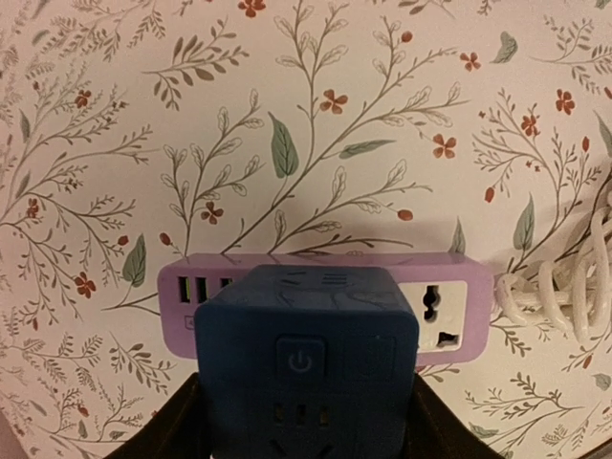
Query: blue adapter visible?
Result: yep
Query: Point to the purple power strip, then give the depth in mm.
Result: (x=450, y=321), 131 mm
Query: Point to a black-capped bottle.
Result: no black-capped bottle in this image
